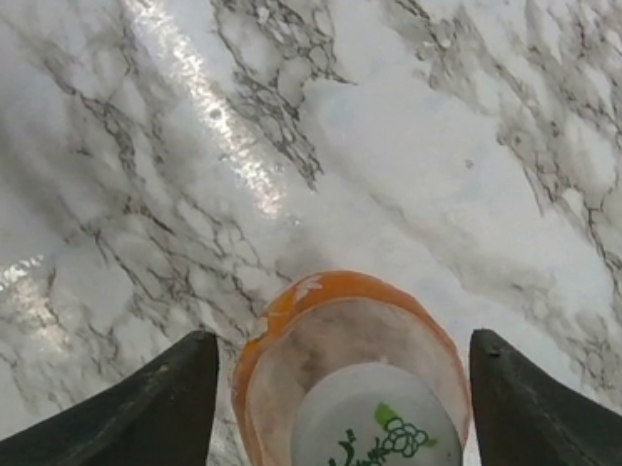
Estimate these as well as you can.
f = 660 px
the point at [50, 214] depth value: 33.3 centimeters.
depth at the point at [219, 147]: 33.7 centimeters.
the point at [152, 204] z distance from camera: 33.5 centimeters.
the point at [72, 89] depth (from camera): 33.8 centimeters.
